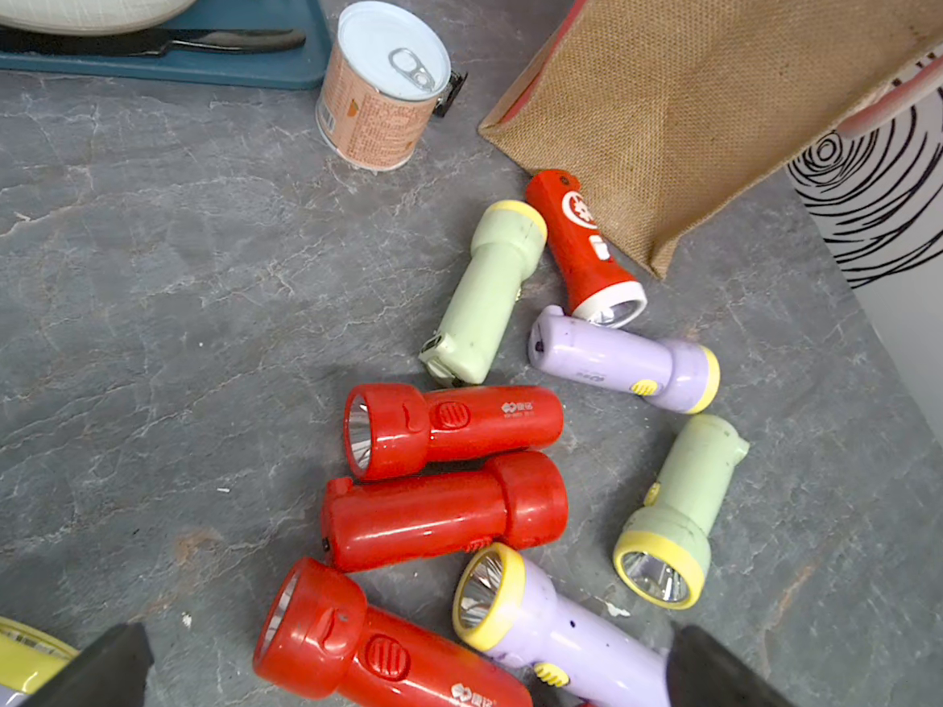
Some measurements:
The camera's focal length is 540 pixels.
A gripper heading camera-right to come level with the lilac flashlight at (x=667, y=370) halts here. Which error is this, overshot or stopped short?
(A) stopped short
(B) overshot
A
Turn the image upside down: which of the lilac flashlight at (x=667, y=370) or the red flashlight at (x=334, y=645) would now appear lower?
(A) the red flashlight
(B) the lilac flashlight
B
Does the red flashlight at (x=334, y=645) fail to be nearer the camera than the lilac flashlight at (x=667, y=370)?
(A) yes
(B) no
B
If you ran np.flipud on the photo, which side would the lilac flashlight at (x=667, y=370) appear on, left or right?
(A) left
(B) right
B
